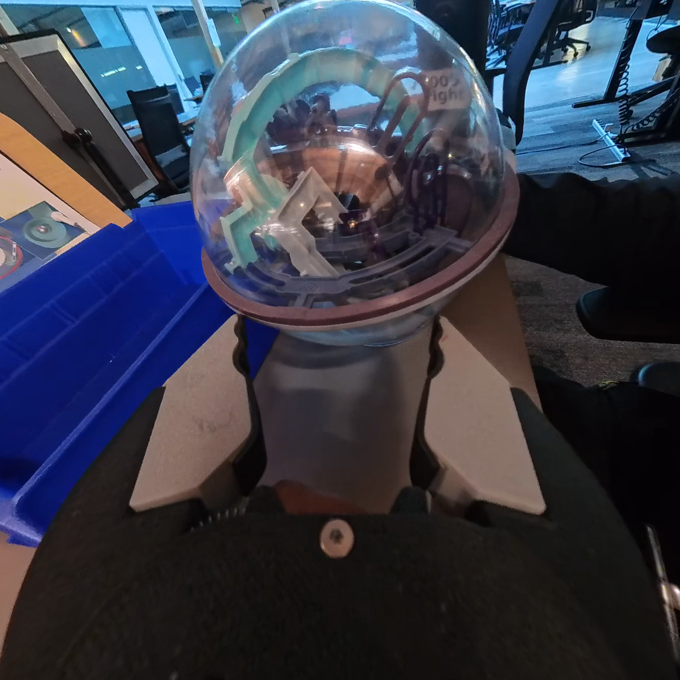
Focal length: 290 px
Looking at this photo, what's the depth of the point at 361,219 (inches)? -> Approx. 3.9 in.
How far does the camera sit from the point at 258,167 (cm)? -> Approx. 10.4 cm.
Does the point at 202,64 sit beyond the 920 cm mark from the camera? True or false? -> False.
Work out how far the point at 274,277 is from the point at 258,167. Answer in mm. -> Approx. 40 mm.
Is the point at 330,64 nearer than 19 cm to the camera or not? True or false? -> True.
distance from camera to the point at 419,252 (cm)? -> Approx. 9.8 cm.
